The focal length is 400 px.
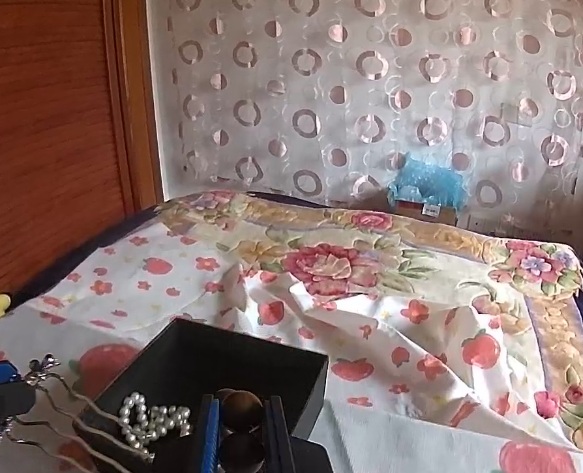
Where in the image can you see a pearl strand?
(155, 423)

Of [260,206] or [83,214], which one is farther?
[260,206]

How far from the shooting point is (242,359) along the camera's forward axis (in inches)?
11.38

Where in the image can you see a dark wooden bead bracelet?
(240, 458)

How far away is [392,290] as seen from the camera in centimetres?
97.7

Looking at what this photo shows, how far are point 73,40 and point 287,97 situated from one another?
119.5 cm

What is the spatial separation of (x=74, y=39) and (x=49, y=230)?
1.912 ft

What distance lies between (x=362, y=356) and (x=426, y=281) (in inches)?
15.27

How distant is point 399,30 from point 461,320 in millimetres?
1525

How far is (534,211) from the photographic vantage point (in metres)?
1.766

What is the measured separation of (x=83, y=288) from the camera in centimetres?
80.7

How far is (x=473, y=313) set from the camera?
0.698 meters

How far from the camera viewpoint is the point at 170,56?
205.1 cm

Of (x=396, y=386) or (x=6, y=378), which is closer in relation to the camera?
(x=6, y=378)

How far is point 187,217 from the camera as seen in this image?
1.272m

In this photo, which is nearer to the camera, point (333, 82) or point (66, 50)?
point (66, 50)

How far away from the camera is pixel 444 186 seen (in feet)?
6.087

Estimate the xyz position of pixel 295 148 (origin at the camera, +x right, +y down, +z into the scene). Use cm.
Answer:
(2.5, -46.3, 208.7)

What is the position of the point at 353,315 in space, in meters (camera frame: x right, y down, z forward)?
(0.126, 0.157, 0.798)
